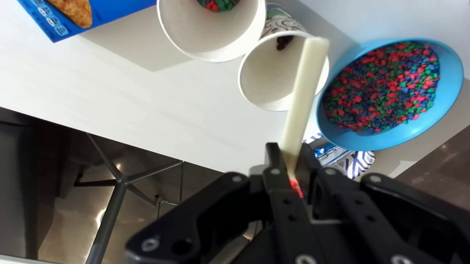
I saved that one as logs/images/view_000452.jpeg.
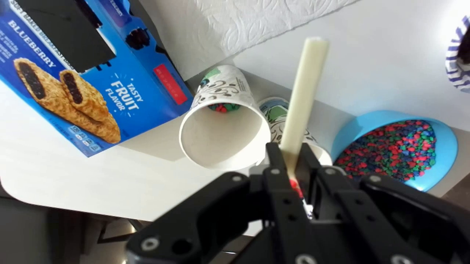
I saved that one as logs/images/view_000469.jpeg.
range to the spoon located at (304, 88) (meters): 0.136
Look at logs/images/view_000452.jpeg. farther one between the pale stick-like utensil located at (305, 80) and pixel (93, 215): pixel (93, 215)
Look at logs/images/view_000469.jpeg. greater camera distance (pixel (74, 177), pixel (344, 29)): pixel (74, 177)
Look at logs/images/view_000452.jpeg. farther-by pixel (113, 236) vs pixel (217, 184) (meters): 2.084
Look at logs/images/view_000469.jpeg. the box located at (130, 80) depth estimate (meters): 0.294
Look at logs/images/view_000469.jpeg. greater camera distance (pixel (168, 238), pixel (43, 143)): pixel (43, 143)
